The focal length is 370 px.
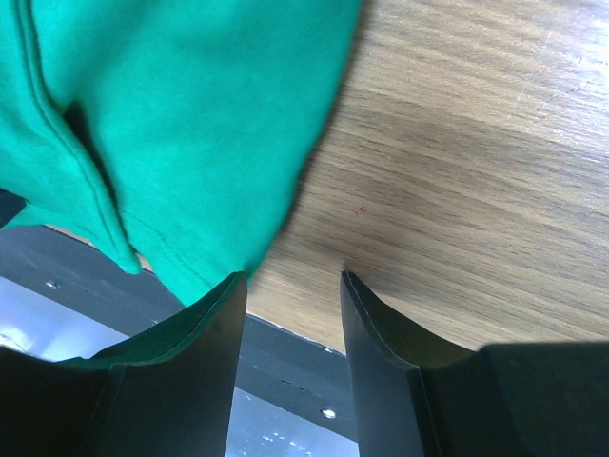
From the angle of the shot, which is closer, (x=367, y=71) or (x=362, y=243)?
(x=367, y=71)

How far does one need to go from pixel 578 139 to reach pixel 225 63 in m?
0.087

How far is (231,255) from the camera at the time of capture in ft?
0.507

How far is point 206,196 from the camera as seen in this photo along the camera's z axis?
139 millimetres

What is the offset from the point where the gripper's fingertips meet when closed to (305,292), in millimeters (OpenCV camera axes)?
(6, 9, 21)

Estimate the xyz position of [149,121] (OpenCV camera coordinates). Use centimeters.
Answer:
(-5.2, -3.6, 12.3)

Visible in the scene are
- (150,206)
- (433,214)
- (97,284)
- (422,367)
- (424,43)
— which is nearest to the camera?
(422,367)

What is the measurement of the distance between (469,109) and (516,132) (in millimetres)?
12

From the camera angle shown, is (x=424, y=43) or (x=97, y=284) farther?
(x=97, y=284)

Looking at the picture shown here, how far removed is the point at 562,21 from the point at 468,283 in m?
0.081

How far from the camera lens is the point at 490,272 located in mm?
119

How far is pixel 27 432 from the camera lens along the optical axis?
3.9 centimetres

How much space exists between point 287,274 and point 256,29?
4.05 inches

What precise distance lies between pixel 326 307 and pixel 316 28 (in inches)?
4.71

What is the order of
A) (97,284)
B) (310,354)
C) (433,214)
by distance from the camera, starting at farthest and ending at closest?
(97,284) → (310,354) → (433,214)

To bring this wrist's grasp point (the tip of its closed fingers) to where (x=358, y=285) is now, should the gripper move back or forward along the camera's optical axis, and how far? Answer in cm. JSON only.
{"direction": "back", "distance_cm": 2.3}

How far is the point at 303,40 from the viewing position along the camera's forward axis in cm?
8.6

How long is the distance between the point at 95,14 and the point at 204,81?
32 mm

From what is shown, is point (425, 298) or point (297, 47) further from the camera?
point (425, 298)

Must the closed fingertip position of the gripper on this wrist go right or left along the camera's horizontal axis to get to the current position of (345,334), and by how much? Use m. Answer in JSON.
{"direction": "right", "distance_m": 0.021}

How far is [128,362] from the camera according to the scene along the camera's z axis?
6.3cm

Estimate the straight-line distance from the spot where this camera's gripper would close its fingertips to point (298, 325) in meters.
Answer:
0.055

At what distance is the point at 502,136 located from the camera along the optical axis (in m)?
0.088

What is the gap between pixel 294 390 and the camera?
0.845 ft

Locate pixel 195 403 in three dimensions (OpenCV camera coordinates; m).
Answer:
(-0.025, 0.039, 0.083)

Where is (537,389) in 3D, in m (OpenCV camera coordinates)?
(0.020, 0.014, 0.032)

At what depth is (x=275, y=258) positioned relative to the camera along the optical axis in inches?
6.36
